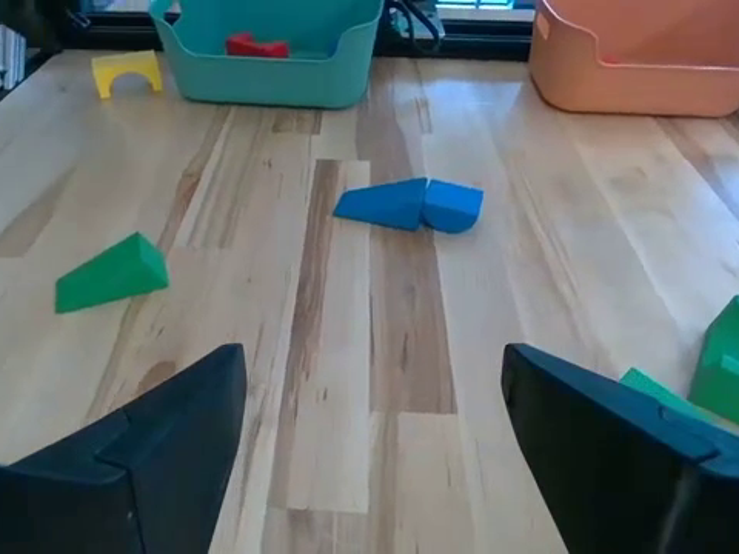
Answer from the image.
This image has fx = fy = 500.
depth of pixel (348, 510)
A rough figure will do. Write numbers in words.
twenty-one centimetres
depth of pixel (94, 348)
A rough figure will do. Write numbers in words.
twenty-six centimetres
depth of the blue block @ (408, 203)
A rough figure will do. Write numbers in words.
thirty-four centimetres
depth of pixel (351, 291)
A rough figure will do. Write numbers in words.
thirty centimetres
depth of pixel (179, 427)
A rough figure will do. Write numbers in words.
seven centimetres
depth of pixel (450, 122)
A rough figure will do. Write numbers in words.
forty-six centimetres
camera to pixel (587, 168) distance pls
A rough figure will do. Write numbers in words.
forty-two centimetres
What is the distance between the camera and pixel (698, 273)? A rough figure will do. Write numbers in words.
thirty-three centimetres
